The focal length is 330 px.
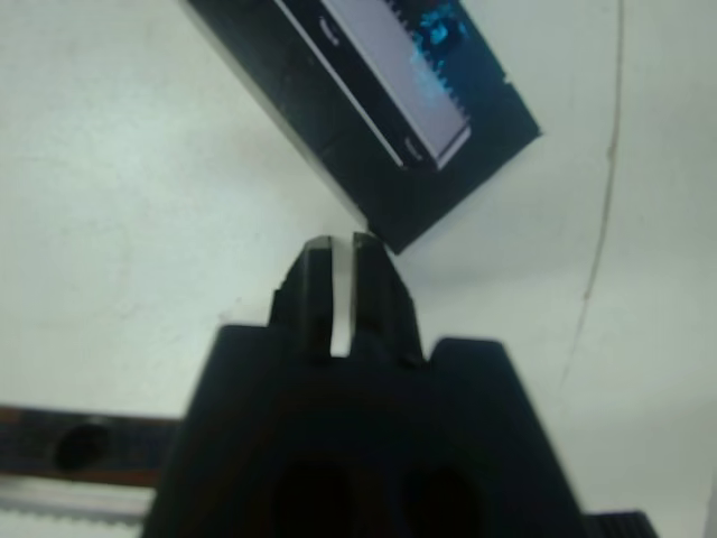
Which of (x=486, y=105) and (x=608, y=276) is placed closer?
(x=486, y=105)

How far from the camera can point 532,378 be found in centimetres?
13.5

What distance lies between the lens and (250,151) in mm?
109

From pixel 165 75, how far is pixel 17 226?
2.74 inches

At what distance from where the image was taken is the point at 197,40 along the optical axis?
4.01 inches

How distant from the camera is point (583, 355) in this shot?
13.6 cm

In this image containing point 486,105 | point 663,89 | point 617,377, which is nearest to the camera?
point 486,105

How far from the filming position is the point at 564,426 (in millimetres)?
142

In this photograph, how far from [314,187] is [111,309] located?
0.269ft

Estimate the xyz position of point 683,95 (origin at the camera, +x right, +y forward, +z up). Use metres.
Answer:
(0.131, 0.119, 0.066)

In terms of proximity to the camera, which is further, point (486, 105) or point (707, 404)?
point (707, 404)

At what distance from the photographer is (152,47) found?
10.1 centimetres

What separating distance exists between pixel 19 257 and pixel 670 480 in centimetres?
29.6

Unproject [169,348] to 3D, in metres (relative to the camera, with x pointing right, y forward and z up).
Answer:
(-0.061, 0.119, -0.028)

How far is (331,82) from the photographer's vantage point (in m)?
0.093

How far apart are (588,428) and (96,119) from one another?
8.78 inches

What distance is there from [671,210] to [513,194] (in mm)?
68

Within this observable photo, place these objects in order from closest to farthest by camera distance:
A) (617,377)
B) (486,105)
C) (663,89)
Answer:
(486,105), (663,89), (617,377)

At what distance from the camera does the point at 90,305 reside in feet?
0.373

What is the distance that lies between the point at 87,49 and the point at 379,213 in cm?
10.3

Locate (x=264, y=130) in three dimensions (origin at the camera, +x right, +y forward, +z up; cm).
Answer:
(-2.4, 10.9, 4.6)

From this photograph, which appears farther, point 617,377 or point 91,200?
point 617,377

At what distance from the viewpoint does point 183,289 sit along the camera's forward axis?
0.115m
